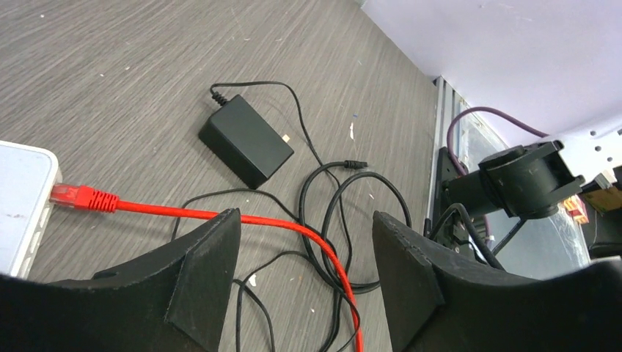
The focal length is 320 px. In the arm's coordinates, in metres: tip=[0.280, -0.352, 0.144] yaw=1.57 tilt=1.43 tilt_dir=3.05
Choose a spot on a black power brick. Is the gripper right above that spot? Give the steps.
Black power brick: pixel (247, 144)
Going straight down, the gripper lands at: (214, 272)
Error right in the picture: about 0.002 m
Error up in the picture: about 0.100 m
Picture right, in the arm's axes = (cos(yaw), sin(yaw)) = (cos(1.57), sin(1.57)) = (0.001, 1.000)
Picture up, in the arm's axes = (-sin(yaw), cos(yaw)) = (-1.000, 0.001)
Move = error right * picture right + error up * picture up = 0.002 * (0.001, 1.000) + 0.100 * (-1.000, 0.001) = (-0.100, 0.002) m
Target = tip + move = (0.280, -0.352) + (-0.100, 0.002) = (0.180, -0.350) m
Length of the move = sqrt((-0.100)^2 + 0.002^2) = 0.100 m
Lined up (within 0.02 m)? 0.100 >= 0.02, so no
